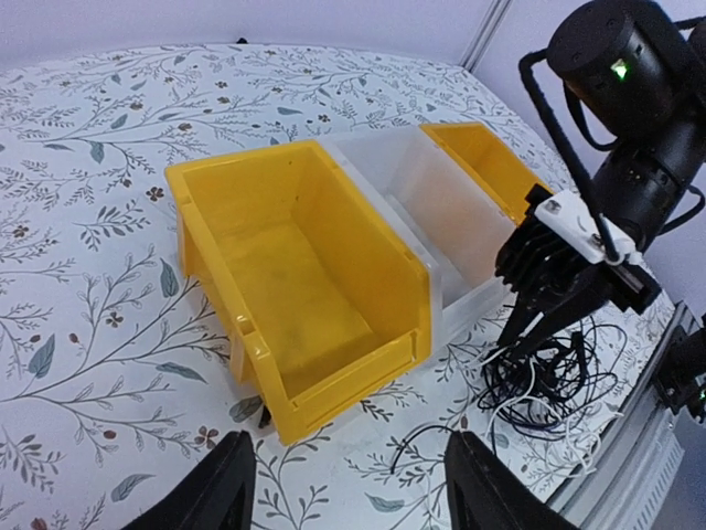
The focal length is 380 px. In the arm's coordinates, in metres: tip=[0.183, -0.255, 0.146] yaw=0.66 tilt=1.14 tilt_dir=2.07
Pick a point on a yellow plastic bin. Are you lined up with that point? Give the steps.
Yellow plastic bin: pixel (317, 292)
Where the gripper would land if lowered straight down: (271, 481)
Gap right in the image ≈ 0.021 m
Gap up in the image ≈ 0.143 m
Image right, in the arm's axes = (cos(yaw), sin(yaw)) = (cos(0.66), sin(0.66)) = (0.790, 0.613)
Image up, in the arm's axes = (-sin(yaw), cos(yaw)) = (-0.613, 0.790)
Move = gap right × image right + gap up × image up = 0.021 × (0.790, 0.613) + 0.143 × (-0.613, 0.790) = (-0.071, 0.126) m
Target = tip + move = (0.183, -0.255) + (-0.071, 0.126) = (0.112, -0.129) m
Length of the move = √((-0.071)² + 0.126²) = 0.145 m
Lined up (within 0.02 m)? 0.145 ≥ 0.02, so no
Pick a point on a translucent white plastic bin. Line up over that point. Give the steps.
Translucent white plastic bin: pixel (442, 214)
Where the gripper would land if lowered straight down: (271, 481)
Gap right in the image ≈ 0.129 m
Gap up in the image ≈ 0.234 m
Image right, in the arm's axes = (cos(yaw), sin(yaw)) = (cos(0.66), sin(0.66)) = (0.790, 0.613)
Image up, in the arm's axes = (-sin(yaw), cos(yaw)) = (-0.613, 0.790)
Move = gap right × image right + gap up × image up = 0.129 × (0.790, 0.613) + 0.234 × (-0.613, 0.790) = (-0.042, 0.264) m
Target = tip + move = (0.183, -0.255) + (-0.042, 0.264) = (0.141, 0.009) m
Length of the move = √((-0.042)² + 0.264²) = 0.267 m
Lined up already (within 0.02 m)? 0.267 ≥ 0.02, so no
